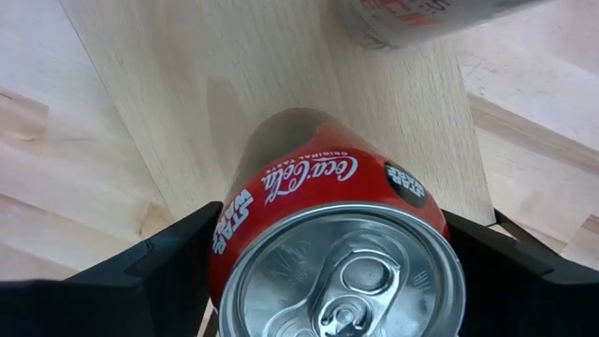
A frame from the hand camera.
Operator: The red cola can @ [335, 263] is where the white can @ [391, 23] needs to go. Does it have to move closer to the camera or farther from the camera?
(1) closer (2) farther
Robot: (1)
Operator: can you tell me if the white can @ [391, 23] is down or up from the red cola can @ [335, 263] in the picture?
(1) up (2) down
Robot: (1)
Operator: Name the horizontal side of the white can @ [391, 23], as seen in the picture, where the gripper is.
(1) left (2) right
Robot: (1)
